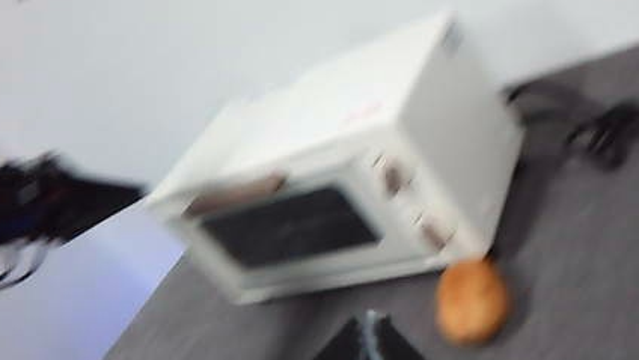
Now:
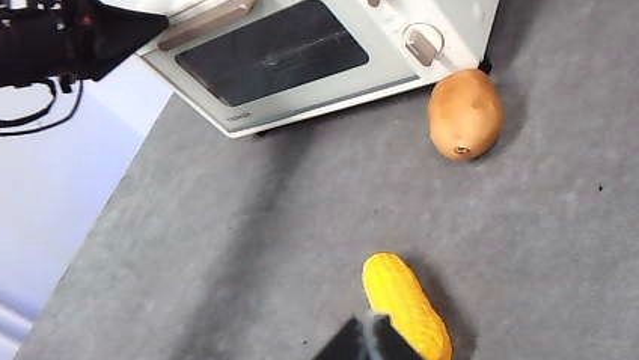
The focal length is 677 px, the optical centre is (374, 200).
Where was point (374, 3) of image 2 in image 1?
[391, 193]
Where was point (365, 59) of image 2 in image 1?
[378, 240]
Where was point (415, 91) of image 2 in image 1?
[424, 274]
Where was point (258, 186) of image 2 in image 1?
[261, 353]
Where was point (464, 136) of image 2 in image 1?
[470, 323]
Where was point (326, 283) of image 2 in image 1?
out of view
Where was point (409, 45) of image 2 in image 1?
[421, 230]
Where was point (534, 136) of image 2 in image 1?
[539, 328]
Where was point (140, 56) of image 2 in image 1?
[165, 220]
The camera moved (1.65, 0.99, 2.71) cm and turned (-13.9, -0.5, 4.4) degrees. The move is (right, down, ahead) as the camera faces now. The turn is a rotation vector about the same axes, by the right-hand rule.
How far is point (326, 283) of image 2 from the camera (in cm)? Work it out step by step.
In image 1: out of view, so can't triangulate
Estimated depth ≈ 62.0 cm
